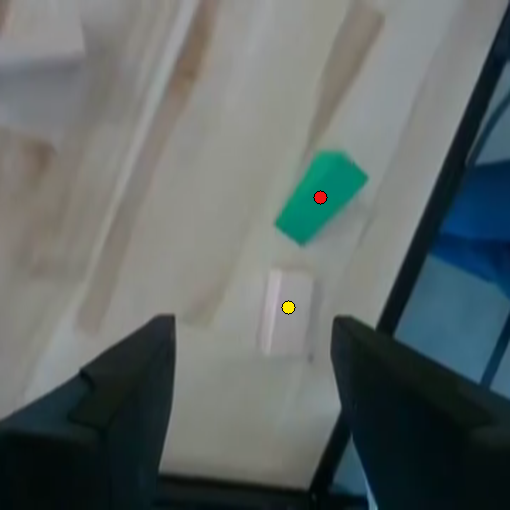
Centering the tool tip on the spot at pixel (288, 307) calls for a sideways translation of 40 mm to the right.
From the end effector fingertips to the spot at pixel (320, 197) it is 224 mm.
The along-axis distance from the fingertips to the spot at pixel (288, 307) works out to 215 mm.
